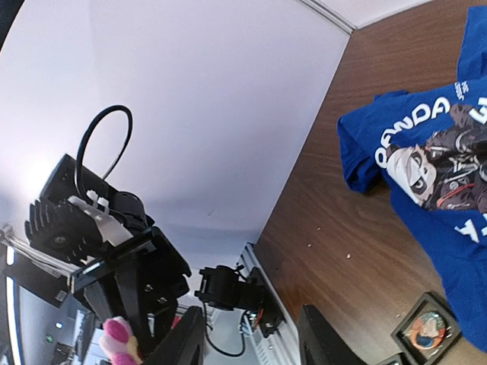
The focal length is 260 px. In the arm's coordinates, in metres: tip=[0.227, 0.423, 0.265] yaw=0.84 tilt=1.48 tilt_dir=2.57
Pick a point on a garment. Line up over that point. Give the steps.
Garment: pixel (421, 140)
Going straight down, the gripper lands at: (470, 331)
Offset right in the picture ≈ 0.090 m, after correcting for the viewing angle (in raw pixels, the point is left of the landing spot)
Offset up in the picture ≈ 0.199 m
Picture right, in the arm's axes = (cos(yaw), sin(yaw)) = (cos(0.84), sin(0.84)) = (0.667, 0.745)
Picture up, in the arm's axes = (-sin(yaw), cos(yaw)) = (-0.745, 0.667)
Move = offset right * picture right + offset up * picture up = 0.090 * (0.667, 0.745) + 0.199 * (-0.745, 0.667) = (-0.088, 0.200) m
New position = tip + move = (0.227, 0.423) + (-0.088, 0.200) = (0.139, 0.623) m
Length of the move = sqrt((-0.088)^2 + 0.200^2) = 0.219 m
Lined up already (within 0.02 m)? 0.219 >= 0.02, so no
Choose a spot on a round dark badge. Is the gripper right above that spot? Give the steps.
Round dark badge: pixel (428, 328)
Going straight down, the gripper lands at: (470, 331)
Offset right in the picture ≈ -0.039 m
Offset up in the picture ≈ 0.028 m
Picture right, in the arm's axes = (cos(yaw), sin(yaw)) = (cos(0.84), sin(0.84)) = (0.667, 0.745)
Picture up, in the arm's axes = (-sin(yaw), cos(yaw)) = (-0.745, 0.667)
Move = offset right * picture right + offset up * picture up = -0.039 * (0.667, 0.745) + 0.028 * (-0.745, 0.667) = (-0.047, -0.010) m
New position = tip + move = (0.227, 0.423) + (-0.047, -0.010) = (0.180, 0.413) m
Length of the move = sqrt((-0.047)^2 + (-0.010)^2) = 0.048 m
Lined up (within 0.02 m)? 0.048 >= 0.02, so no
